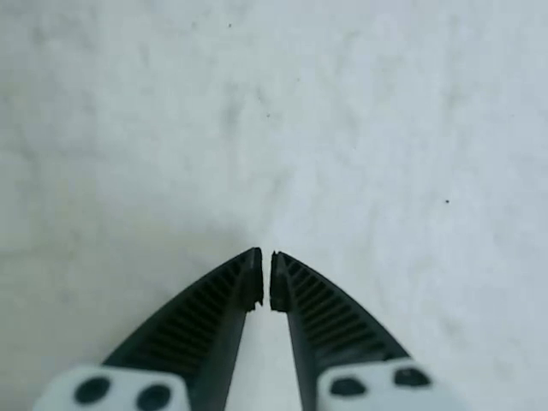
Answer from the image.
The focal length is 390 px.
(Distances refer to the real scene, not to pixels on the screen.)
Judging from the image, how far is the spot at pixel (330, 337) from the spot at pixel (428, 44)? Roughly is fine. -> 17 cm
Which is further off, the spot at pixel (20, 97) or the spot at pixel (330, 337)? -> The spot at pixel (20, 97)
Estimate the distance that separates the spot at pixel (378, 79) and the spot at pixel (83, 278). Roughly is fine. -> 16 cm
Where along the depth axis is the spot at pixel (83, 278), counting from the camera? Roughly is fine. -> 15 cm
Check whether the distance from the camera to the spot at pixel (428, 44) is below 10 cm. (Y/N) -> N
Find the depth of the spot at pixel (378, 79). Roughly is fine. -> 19 cm
